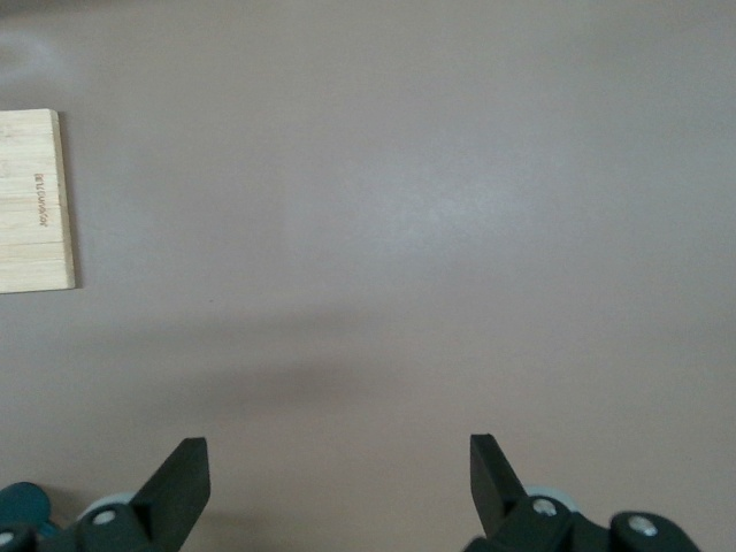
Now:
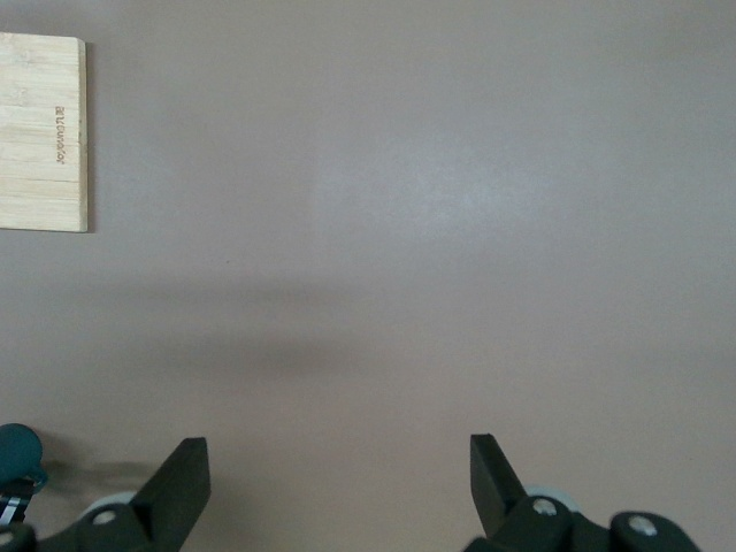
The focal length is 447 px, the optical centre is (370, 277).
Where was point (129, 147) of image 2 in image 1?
[107, 204]
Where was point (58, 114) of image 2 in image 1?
[37, 181]
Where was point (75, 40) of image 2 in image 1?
[47, 111]
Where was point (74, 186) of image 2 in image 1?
[58, 246]
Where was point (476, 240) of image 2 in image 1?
[447, 252]
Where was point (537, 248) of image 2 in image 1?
[507, 253]
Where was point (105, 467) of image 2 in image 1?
hidden
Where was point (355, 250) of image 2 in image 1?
[332, 275]
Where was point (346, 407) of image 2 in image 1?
[341, 429]
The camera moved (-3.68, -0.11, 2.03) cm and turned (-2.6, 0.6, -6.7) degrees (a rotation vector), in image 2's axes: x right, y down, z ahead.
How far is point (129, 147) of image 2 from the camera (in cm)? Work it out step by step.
Match in image 1: (107, 204)
Lens distortion: small
With the camera's turn undone = (107, 204) rotated by (2.6, -0.6, 6.7) degrees = (110, 151)
Parallax in x = 110 − 129 = -19 px
Pixels from centre = 110 − 370 = -260 px
Depth = (focal length × move right − pixels from centre × move ahead) / parallax = (447 × (-3.68) − (-260) × 2.03) / (-19) = (-1644.96 − (-527.8)) / (-19) = -1117.16 / (-19) = 58.8 cm
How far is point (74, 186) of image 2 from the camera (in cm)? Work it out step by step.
Match in image 1: (58, 246)
Lens distortion: small
With the camera's turn undone = (58, 246) rotated by (2.6, -0.6, 6.7) degrees = (56, 188)
Parallax in x = 56 − 74 = -18 px
Pixels from centre = 56 − 370 = -314 px
Depth = (focal length × move right − pixels from centre × move ahead) / parallax = (447 × (-3.68) − (-314) × 2.03) / (-18) = (-1644.96 − (-637.42)) / (-18) = -1007.54 / (-18) = 56.0 cm
